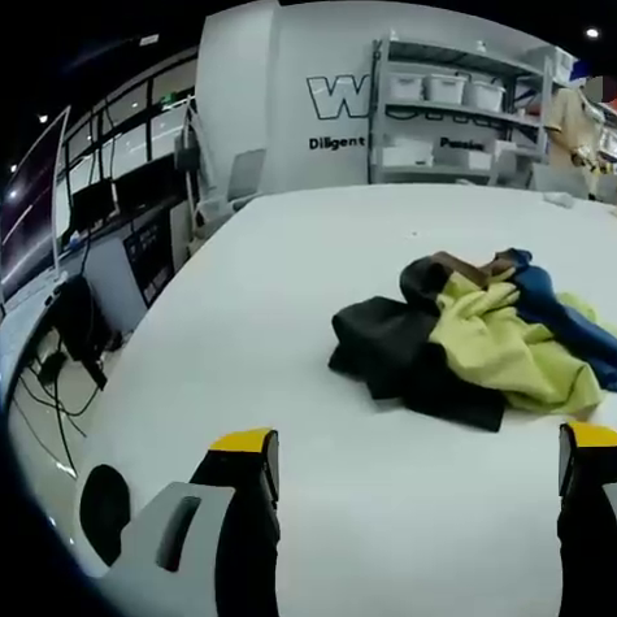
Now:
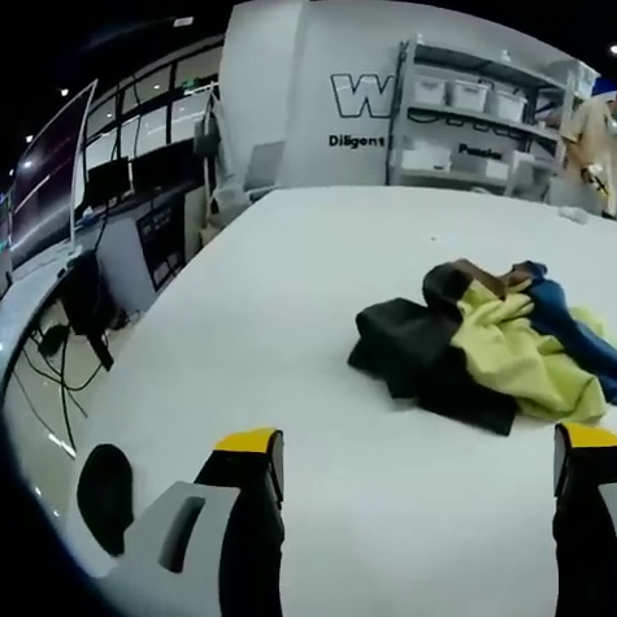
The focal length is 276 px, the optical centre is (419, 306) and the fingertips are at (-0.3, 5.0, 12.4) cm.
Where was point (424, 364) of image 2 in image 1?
[403, 363]
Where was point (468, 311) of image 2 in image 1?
[448, 304]
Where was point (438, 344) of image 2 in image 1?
[415, 342]
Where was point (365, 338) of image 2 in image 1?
[343, 340]
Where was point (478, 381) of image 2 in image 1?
[461, 376]
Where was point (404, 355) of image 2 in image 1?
[382, 355]
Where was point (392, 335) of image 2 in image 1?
[370, 335]
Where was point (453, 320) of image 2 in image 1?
[431, 315]
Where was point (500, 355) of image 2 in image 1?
[484, 347]
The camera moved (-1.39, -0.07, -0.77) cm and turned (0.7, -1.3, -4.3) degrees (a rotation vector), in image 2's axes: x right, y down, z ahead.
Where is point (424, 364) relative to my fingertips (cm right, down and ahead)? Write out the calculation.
Match in image 1: (403, 363)
Lens distortion: small
With the camera's turn undone = (403, 363) rotated by (-0.7, 1.3, 4.3) degrees = (405, 365)
Disparity in x = 405 - 424 = -19 px
Pixels from centre = 405 - 419 = -14 px
Depth = (focal length * move right - pixels from centre * move ahead) / disparity = (276 * (-1.39) - (-14) * (-0.77)) / (-19) = (-383.64 - 10.78) / (-19) = -394.42 / (-19) = 20.8 cm
Right of the camera = (x - centre x) * depth / focal length = (424 - 419) * 20.8 / 276 = 0.4 cm
Down from the camera = (y - centre y) * depth / focal length = (364 - 306) * 20.8 / 276 = 4.4 cm
Offset = (right, down, depth) - fingertips = (0.4, 4.4, 20.8) - (-0.3, 5.0, 12.4) = (0.7, -0.6, 8.4) cm
Between the fingers? no
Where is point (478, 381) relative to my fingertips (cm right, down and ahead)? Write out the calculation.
Match in image 1: (461, 376)
Lens distortion: too large to triangulate
Depth by eye ~ 20.8 cm
Right of the camera ~ 4.7 cm
Down from the camera ~ 5.9 cm
Offset = (right, down, depth) - fingertips = (4.7, 5.9, 20.8) - (-0.3, 5.0, 12.4) = (5.0, 0.9, 8.4) cm
Between the fingers? no
